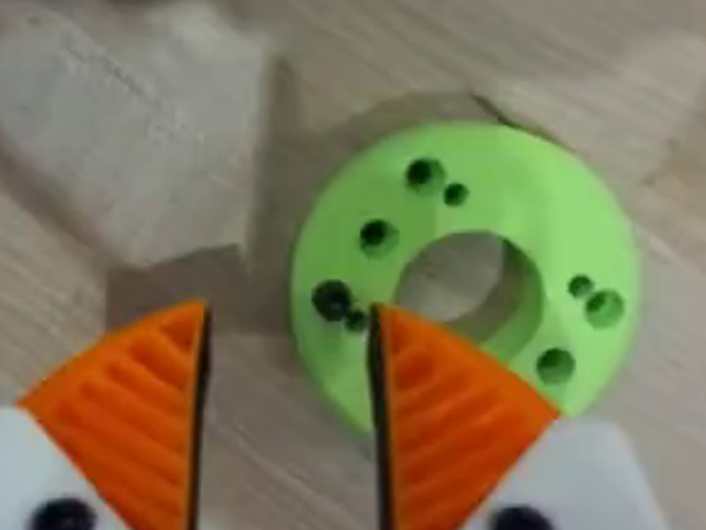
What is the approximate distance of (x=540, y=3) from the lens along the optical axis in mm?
232

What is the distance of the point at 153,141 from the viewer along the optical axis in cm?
23.0

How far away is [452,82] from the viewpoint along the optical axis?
234mm

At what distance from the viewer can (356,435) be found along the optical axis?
0.257m

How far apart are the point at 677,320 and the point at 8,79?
0.627 ft

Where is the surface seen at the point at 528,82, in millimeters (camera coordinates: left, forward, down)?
(-44, 236, -47)

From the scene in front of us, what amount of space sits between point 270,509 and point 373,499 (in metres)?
0.030

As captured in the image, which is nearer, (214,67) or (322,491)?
(214,67)

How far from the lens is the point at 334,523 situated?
0.264 meters

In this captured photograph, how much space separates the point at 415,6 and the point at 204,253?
84mm

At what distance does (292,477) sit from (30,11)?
14.5 centimetres

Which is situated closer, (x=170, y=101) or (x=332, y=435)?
(x=170, y=101)

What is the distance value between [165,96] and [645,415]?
0.162 metres

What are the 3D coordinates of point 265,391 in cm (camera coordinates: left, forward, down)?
(2.5, 25.1, 3.6)

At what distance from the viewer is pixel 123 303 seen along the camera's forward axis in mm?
240

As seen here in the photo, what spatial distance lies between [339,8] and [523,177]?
6.2cm

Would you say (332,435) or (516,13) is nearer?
(516,13)

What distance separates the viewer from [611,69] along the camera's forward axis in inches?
9.37

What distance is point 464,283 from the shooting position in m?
0.246

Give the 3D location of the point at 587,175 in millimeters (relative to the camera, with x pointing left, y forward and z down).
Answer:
(-56, 224, -22)

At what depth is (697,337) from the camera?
260 millimetres
